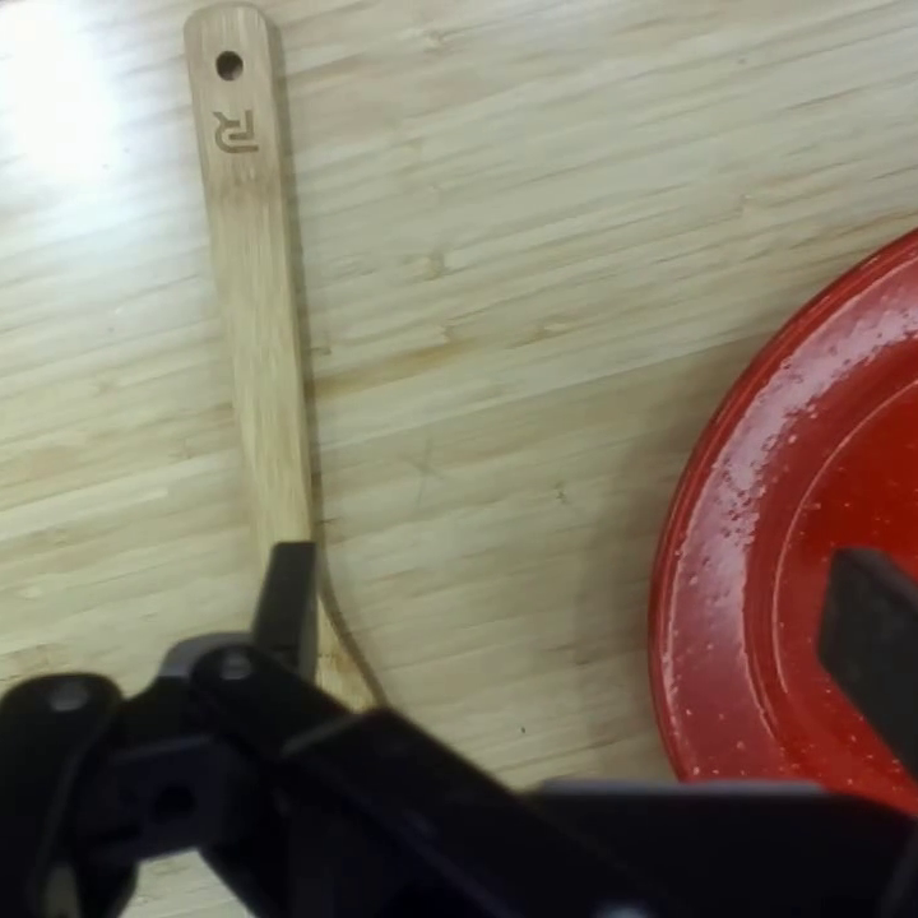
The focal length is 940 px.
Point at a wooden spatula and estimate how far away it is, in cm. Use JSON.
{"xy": [269, 390], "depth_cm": 28.0}
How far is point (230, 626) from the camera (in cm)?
30.9
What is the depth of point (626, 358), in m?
0.291
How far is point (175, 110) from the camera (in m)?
0.272
